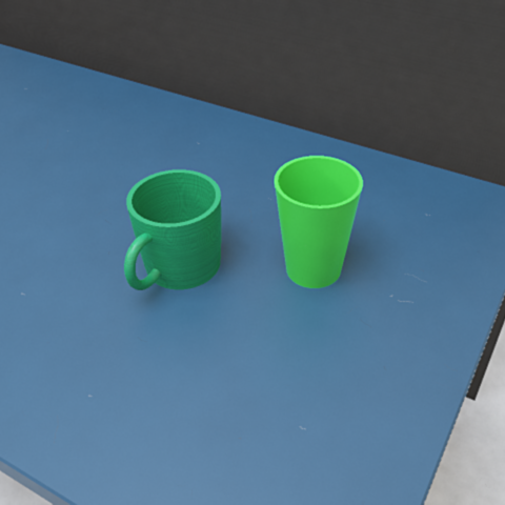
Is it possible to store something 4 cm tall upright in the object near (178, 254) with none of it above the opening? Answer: Yes.
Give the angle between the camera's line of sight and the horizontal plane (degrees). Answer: 43°.
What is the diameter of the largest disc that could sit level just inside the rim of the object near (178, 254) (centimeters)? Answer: 8 cm.
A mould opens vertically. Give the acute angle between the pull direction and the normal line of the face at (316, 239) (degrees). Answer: 84°.
